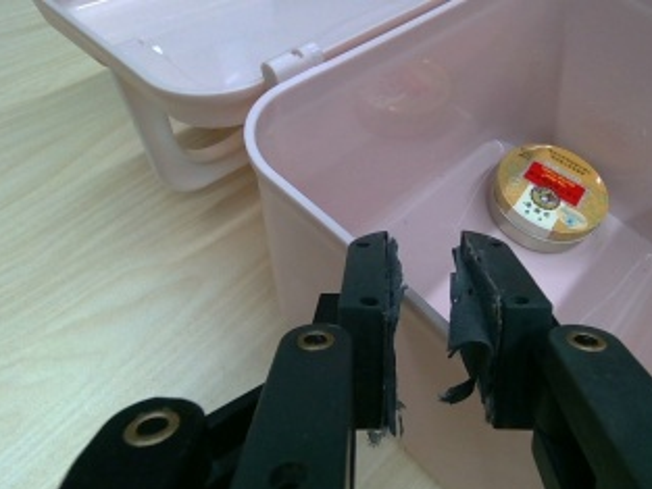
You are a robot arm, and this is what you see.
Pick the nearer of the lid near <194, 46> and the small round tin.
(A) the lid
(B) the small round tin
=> (A) the lid
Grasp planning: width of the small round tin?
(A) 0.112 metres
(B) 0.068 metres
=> (B) 0.068 metres
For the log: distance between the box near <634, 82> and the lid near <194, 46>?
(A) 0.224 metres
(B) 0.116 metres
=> (A) 0.224 metres
